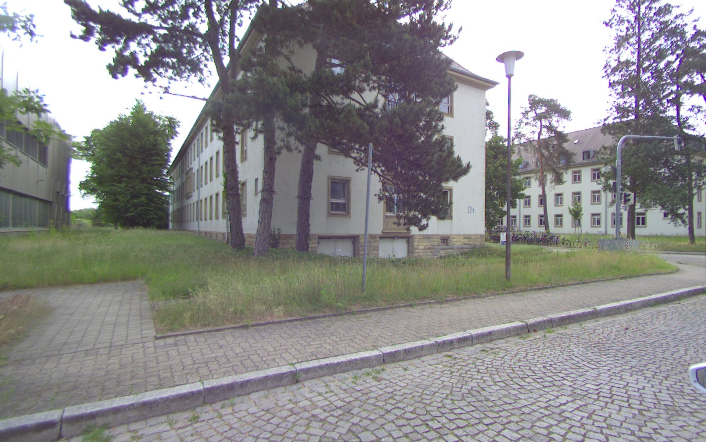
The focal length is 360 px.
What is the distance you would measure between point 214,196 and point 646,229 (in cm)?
5770

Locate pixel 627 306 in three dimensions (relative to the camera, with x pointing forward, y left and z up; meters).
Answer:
(7.52, -5.65, -1.66)

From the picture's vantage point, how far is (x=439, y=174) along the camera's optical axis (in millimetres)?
11340

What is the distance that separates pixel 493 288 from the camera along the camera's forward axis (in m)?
7.99

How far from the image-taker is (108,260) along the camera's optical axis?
11.1m

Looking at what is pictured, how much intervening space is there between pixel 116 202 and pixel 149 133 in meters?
8.82

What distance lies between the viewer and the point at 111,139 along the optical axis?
141ft

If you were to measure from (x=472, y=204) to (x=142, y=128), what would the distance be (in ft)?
129

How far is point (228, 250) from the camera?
45.0 ft

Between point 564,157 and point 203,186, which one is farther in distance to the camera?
point 564,157

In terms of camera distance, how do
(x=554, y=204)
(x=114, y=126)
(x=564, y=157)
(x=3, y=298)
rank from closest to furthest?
(x=3, y=298) → (x=114, y=126) → (x=564, y=157) → (x=554, y=204)

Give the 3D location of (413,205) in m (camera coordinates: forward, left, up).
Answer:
(14.30, -2.27, 0.70)

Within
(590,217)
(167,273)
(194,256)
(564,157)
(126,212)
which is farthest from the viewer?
(590,217)

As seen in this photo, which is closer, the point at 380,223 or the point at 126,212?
the point at 380,223

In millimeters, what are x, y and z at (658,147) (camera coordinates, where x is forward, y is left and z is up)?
(28949, -24167, 5865)

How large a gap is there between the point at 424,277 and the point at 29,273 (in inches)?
370

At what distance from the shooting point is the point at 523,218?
2698 inches

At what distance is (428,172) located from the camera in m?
13.8

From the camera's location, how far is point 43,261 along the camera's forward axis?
1065cm

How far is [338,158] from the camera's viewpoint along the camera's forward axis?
21.0 meters

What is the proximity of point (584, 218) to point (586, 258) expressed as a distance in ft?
178

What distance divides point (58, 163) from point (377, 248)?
3047 centimetres

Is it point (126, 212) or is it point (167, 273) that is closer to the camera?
point (167, 273)
